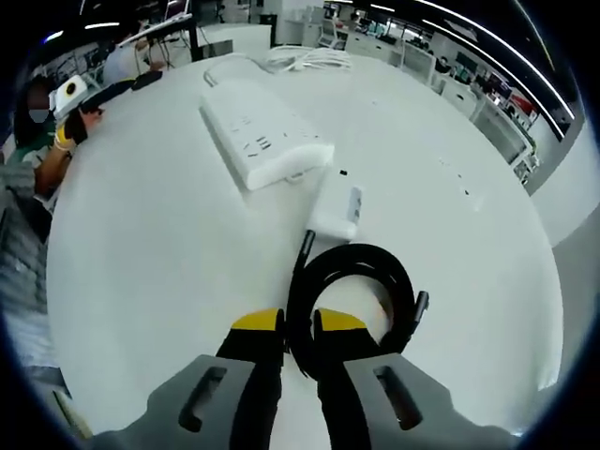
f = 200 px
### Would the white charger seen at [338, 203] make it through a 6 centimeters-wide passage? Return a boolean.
true

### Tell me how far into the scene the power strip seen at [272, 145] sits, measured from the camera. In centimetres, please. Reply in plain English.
The power strip seen at [272, 145] sits about 16.0 centimeters away.

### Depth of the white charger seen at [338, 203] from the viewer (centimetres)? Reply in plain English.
Approximately 13.0 centimeters.

